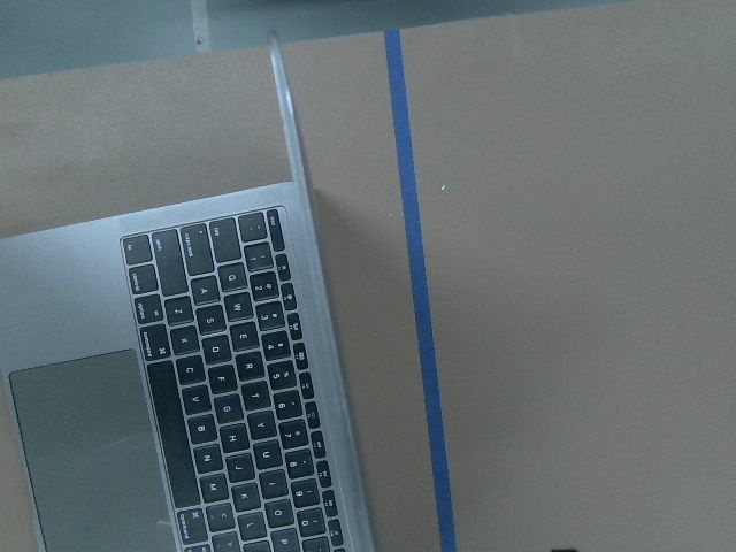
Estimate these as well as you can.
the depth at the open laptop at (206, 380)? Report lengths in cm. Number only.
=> 34.3
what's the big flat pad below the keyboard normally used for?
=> moving the cursor and clicking
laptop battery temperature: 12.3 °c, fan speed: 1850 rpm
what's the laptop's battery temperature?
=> 12.3 °c
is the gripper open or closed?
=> can't tell, its fingers aren't clearly in view
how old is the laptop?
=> i can't tell the laptop's age from a photo.
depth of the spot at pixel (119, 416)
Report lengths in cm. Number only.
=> 34.4
